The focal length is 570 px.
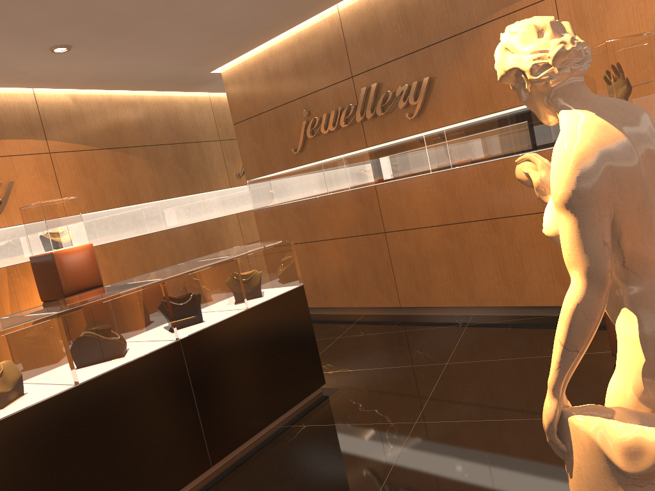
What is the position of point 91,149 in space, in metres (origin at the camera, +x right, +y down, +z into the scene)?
(-2.88, -1.17, 6.93)

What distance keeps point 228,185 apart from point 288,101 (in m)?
2.52

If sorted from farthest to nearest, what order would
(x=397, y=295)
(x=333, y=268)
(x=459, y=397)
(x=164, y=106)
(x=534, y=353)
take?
(x=164, y=106), (x=333, y=268), (x=397, y=295), (x=534, y=353), (x=459, y=397)

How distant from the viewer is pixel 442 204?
5.50 m

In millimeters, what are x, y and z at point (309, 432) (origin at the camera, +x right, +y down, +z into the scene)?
(-115, 1222, 3706)

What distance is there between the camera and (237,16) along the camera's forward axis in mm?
5425

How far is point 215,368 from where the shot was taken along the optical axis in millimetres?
3508

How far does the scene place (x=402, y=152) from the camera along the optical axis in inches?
224

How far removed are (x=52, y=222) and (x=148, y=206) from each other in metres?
1.97

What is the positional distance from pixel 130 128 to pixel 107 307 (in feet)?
16.5

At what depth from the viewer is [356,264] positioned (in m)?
6.46

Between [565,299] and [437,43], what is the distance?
4.37m

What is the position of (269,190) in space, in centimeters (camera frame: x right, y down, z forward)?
(-74, -70, 723)

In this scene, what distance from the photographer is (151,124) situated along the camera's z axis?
772 centimetres

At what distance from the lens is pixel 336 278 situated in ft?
22.1

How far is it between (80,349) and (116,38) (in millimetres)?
3559

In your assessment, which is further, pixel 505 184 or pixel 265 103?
pixel 265 103

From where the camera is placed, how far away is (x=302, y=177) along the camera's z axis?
675 centimetres

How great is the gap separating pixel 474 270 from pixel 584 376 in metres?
1.88

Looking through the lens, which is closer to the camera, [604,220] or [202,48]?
[604,220]

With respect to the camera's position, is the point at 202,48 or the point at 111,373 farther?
the point at 202,48

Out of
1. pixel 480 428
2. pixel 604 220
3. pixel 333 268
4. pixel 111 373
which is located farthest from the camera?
pixel 333 268

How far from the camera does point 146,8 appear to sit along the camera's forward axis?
15.6 ft
